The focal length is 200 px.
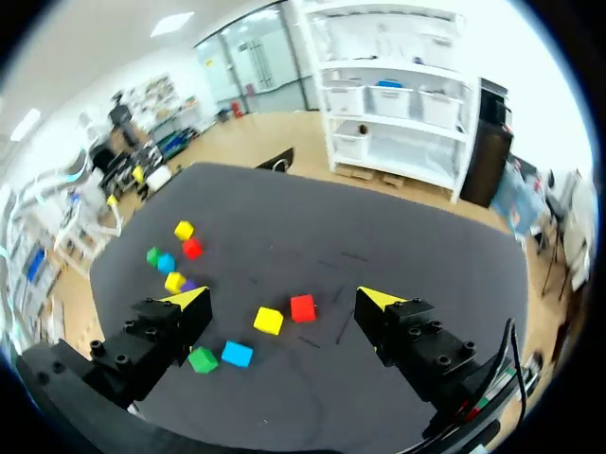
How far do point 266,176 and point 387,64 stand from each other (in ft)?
3.770

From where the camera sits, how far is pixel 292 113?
3.615m

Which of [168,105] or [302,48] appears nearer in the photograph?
[302,48]

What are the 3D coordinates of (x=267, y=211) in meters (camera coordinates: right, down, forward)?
(-0.051, -0.020, 0.456)

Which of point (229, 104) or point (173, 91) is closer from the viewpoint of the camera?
point (173, 91)

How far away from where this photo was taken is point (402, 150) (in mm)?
1526

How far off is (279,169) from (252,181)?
0.553m

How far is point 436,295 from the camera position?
9.29 inches

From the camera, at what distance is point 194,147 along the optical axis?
11.833ft

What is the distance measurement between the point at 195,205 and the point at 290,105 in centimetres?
391.5

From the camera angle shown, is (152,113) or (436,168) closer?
(436,168)

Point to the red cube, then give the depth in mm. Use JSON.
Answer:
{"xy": [303, 307], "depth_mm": 255}

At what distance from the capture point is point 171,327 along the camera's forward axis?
6.1 cm

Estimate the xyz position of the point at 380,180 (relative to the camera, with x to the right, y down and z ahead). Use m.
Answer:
(0.775, -0.345, 1.578)

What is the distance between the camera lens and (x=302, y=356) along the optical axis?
0.759 ft

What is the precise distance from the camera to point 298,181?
511mm

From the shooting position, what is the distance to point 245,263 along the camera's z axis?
1.203 ft

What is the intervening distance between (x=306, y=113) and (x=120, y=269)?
3799 millimetres
